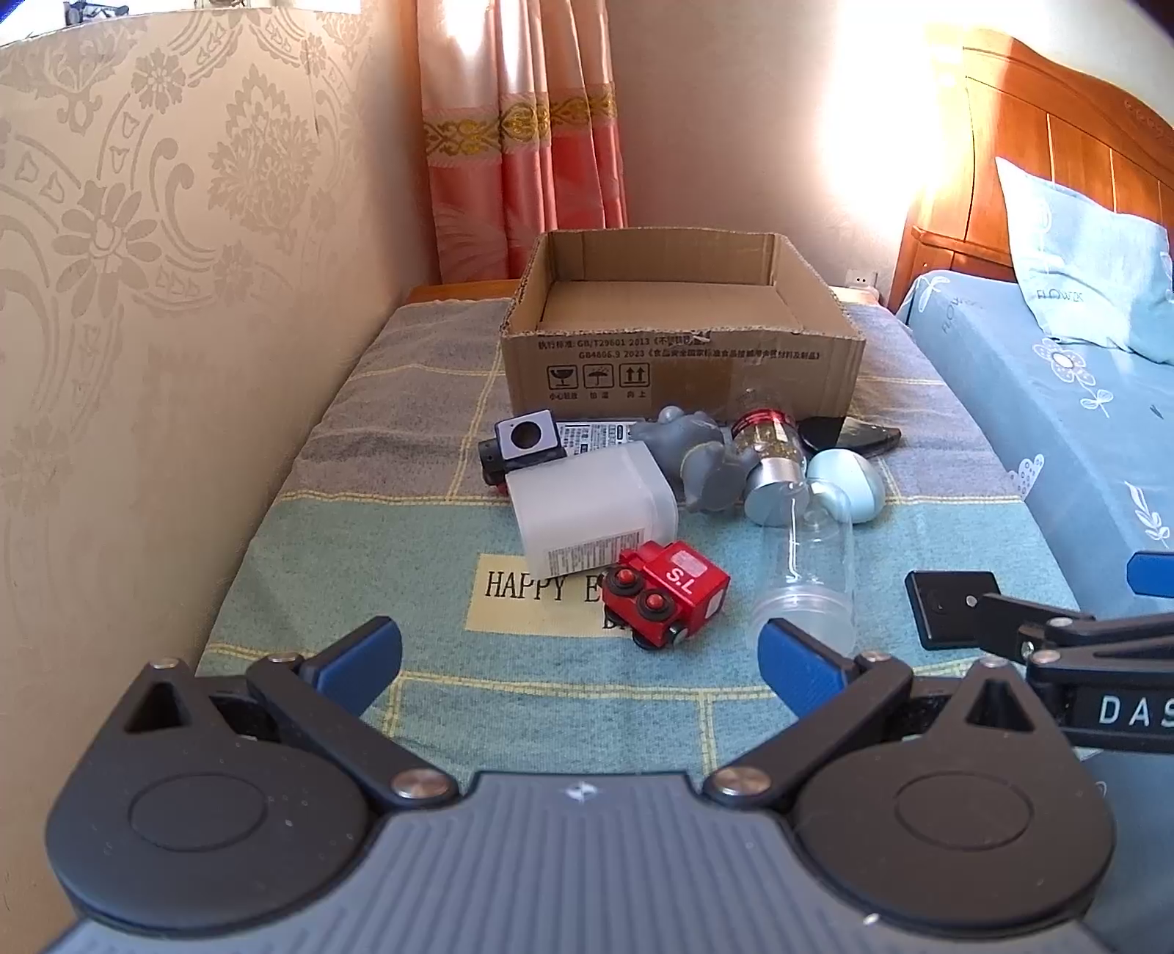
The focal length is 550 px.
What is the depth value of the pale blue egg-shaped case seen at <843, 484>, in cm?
It's about 31.2 centimetres away.
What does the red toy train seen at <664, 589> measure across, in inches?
2.2 inches
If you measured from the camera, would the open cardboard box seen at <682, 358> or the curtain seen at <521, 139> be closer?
The closer one is the open cardboard box.
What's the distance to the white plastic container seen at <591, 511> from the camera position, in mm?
283 millimetres or so.
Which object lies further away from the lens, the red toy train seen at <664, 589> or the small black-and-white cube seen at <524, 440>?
My answer is the small black-and-white cube.
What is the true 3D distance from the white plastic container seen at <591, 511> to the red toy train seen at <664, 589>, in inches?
Roughly 2.2 inches.
